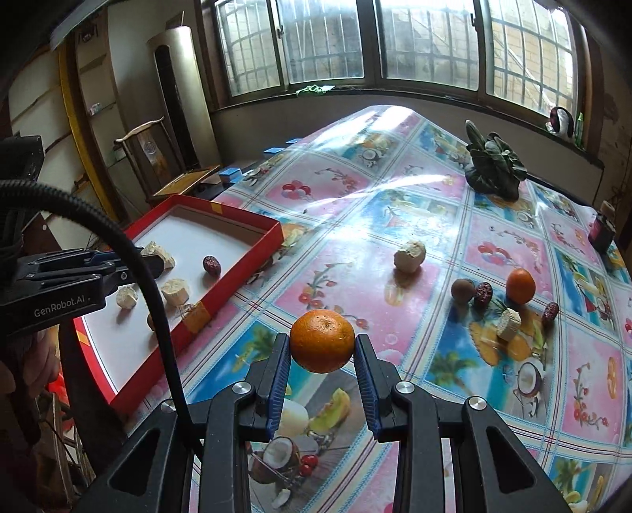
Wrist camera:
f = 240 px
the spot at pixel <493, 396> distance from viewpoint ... 13.9 cm
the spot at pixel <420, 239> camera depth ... 26.8 cm
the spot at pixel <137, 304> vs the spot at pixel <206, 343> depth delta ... 3.2 cm
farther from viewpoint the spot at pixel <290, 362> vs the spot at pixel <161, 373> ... the spot at pixel <161, 373>
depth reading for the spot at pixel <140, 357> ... 19.1 cm
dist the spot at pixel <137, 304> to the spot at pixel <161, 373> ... 10.9 cm
